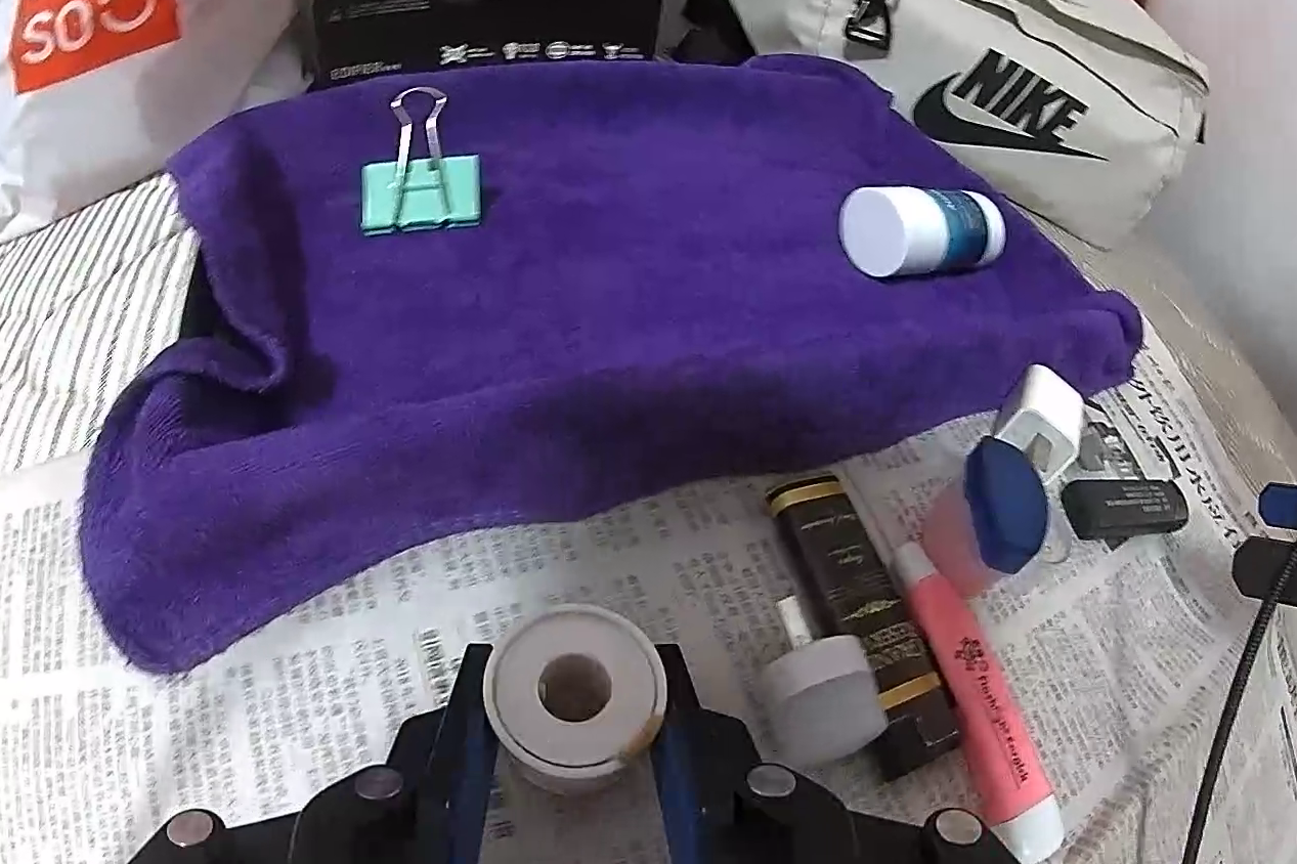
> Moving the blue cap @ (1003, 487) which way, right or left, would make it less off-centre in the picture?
left
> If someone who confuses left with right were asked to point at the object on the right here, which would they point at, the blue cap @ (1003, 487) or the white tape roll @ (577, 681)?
the white tape roll
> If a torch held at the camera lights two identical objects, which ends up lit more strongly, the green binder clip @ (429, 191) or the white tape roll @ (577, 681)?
the white tape roll
